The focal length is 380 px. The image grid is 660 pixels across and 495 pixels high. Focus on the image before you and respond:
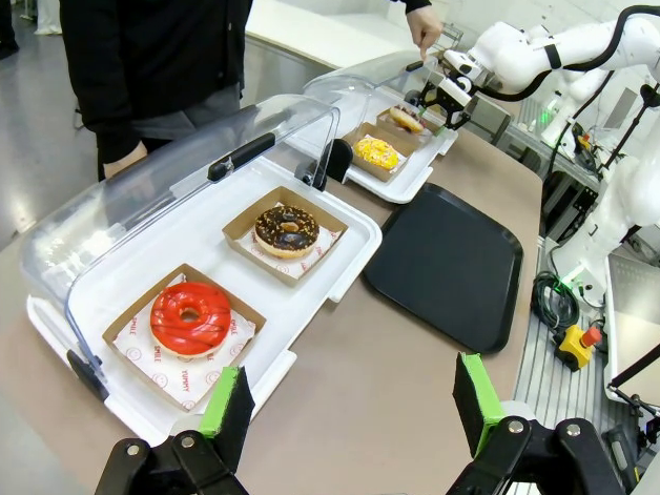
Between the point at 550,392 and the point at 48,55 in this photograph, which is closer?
the point at 550,392

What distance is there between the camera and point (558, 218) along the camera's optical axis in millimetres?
1865

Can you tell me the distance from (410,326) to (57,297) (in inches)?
17.34

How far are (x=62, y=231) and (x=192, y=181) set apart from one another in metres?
0.13

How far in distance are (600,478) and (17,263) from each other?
2.054 feet

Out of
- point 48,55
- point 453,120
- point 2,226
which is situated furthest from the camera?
point 48,55

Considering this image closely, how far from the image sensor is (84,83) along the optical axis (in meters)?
0.48

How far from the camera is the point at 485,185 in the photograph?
0.86m

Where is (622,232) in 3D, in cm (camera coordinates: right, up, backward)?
(74.7, 4.1, -77.0)

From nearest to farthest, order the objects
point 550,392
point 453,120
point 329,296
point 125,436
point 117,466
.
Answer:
point 117,466, point 125,436, point 329,296, point 550,392, point 453,120

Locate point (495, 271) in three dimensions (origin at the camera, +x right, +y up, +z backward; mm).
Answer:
(306, -44, -660)

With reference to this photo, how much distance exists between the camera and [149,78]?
58.2cm

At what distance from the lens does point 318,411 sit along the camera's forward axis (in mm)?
412

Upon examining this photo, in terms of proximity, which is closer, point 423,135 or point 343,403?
point 343,403

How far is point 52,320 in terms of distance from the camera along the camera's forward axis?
0.36 metres

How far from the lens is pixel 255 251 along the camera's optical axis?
0.53m

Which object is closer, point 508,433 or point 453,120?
point 508,433

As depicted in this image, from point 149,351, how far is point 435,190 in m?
0.62

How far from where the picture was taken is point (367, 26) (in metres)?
1.67

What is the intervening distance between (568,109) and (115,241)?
163.1 centimetres

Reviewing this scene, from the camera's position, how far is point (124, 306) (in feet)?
1.38

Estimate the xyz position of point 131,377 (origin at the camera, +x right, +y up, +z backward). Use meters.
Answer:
(-0.219, -0.143, -0.365)

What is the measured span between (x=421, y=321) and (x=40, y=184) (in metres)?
1.96
